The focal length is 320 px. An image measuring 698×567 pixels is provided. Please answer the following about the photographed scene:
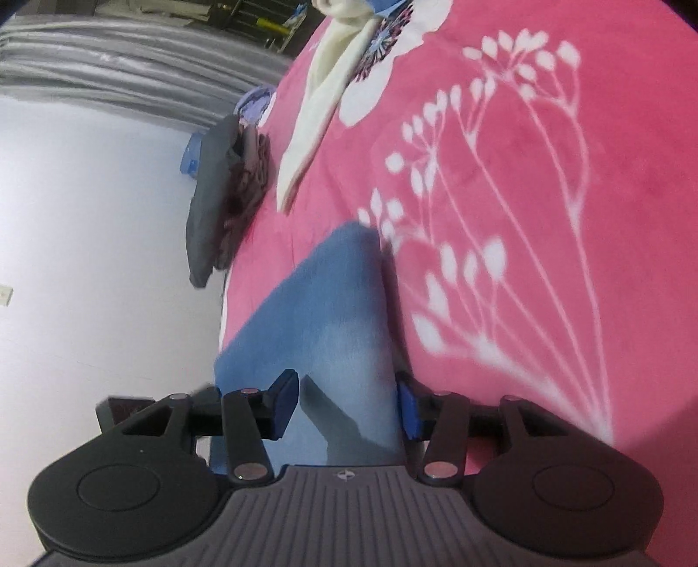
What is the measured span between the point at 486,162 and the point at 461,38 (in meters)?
0.118

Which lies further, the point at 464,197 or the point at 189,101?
the point at 189,101

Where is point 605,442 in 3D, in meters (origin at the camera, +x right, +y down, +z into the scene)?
(0.075, 0.041, 0.066)

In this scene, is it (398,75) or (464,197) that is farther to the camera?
(398,75)

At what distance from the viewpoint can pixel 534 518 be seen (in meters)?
0.039

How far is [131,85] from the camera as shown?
1158 mm

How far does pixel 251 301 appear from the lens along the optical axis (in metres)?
0.412

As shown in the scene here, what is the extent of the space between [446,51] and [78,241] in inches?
62.51

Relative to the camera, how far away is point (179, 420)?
71 mm

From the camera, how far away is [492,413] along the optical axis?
0.080 m

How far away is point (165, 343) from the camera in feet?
3.883

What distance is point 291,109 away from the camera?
529 millimetres

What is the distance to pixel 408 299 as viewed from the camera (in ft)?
0.521

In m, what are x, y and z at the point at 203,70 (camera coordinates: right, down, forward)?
(-0.719, -1.148, 1.211)

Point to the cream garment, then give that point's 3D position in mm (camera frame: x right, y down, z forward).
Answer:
[323, 113], at (-29, -222, 341)

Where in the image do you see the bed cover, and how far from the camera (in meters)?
(545, 217), 0.100 meters

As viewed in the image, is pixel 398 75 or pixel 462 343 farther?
pixel 398 75

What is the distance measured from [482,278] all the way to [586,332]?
5.0 centimetres

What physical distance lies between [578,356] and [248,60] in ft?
5.804
